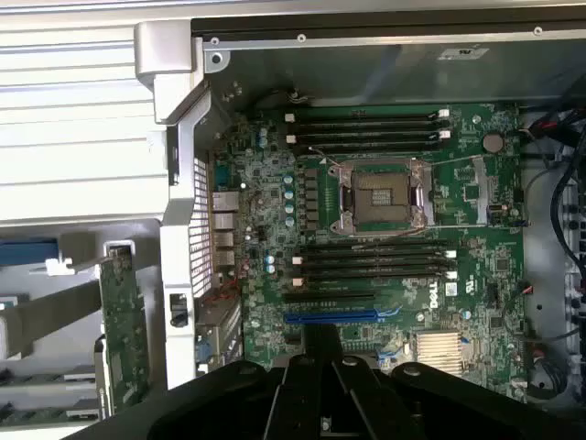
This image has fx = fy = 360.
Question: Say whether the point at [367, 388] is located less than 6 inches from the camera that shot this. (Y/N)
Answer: Y

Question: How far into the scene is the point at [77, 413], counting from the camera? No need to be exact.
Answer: It's roughly 14 inches from the lens.

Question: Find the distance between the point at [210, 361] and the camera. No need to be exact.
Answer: Close to 10 inches.

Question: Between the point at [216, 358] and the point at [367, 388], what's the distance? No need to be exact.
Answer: Just about 7 inches.

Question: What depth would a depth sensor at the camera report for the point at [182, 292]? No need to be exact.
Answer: Roughly 8 inches.

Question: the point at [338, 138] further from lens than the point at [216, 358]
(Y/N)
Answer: Y

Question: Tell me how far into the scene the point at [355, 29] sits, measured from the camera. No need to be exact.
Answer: I'd estimate 9 inches.

